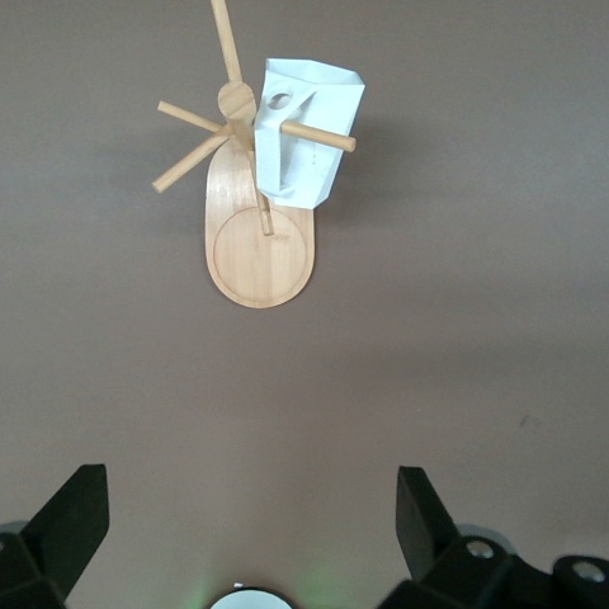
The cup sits 15.1in from the camera.
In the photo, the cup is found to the right of the gripper.
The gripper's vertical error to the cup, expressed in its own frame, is 6.5in up.
